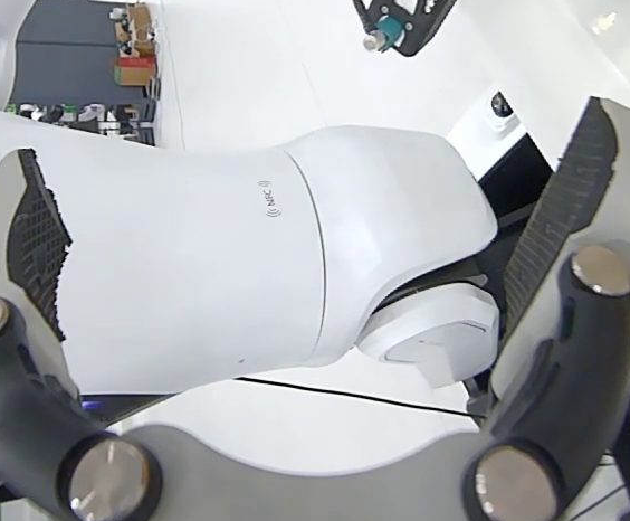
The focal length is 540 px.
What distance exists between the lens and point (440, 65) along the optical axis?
145.1 cm

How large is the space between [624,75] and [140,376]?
413 mm

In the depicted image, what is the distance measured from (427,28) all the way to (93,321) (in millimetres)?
305

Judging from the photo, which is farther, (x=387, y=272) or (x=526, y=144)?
(x=526, y=144)

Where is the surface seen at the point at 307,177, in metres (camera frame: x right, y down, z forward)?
(-0.013, -0.077, 0.505)

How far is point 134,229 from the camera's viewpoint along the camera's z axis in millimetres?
424

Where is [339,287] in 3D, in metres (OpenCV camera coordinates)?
(0.016, 0.023, 0.484)

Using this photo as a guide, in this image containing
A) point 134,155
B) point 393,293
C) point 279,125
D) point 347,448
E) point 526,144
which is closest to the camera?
point 134,155

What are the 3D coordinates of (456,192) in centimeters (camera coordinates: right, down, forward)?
(13.4, -6.4, 53.0)

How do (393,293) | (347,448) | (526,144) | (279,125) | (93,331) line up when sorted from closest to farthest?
1. (93,331)
2. (393,293)
3. (526,144)
4. (347,448)
5. (279,125)

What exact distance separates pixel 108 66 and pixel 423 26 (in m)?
4.371

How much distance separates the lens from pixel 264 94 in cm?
265.3

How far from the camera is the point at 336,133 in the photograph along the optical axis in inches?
21.22

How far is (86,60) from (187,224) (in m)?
4.182

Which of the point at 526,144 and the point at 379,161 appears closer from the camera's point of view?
the point at 379,161

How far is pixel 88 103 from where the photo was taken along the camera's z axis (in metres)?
4.017

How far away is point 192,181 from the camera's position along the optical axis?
1.529 ft

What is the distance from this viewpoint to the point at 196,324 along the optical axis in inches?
17.54

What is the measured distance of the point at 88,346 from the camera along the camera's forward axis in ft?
1.320

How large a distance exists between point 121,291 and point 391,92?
4.745 feet

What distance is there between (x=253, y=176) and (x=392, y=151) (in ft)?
0.469

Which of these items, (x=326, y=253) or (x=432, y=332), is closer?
(x=326, y=253)

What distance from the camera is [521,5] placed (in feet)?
1.332
